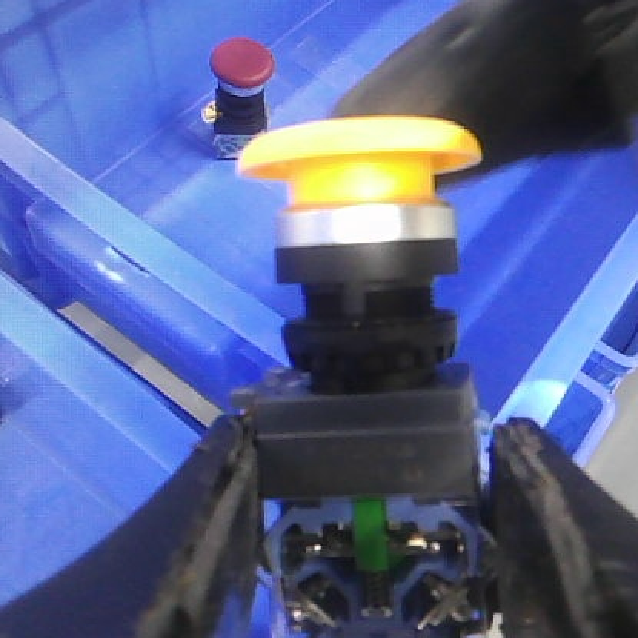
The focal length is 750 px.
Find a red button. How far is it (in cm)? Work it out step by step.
Position in the image: (240, 62)
Opposite edges: (214, 48), (269, 76)
Span in pixels = sqrt((269 - 214)^2 + (76 - 48)^2) = 62 px
Actual span ≈ 3.7 cm
Depth = focal length * actual span / span in pixels = 750 * 3.7 / 62 = 44.8 cm
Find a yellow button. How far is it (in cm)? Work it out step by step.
Position in the image: (346, 162)
Opposite edges: (238, 167), (480, 155)
Span in pixels = sqrt((480 - 238)^2 + (167 - 155)^2) = 242 px
Actual span ≈ 3.7 cm
Depth = focal length * actual span / span in pixels = 750 * 3.7 / 242 = 11.5 cm
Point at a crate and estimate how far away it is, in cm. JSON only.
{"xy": [63, 79], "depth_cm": 41.6}
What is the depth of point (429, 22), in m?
0.609
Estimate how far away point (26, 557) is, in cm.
37.2
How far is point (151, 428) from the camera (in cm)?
24.5
